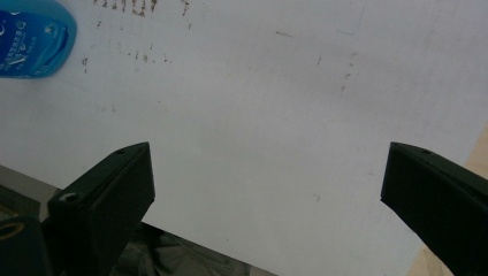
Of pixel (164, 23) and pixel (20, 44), pixel (164, 23) is lower.
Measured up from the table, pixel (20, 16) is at six centimetres.
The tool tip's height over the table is thirteen centimetres.
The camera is twenty-four centimetres above the table.
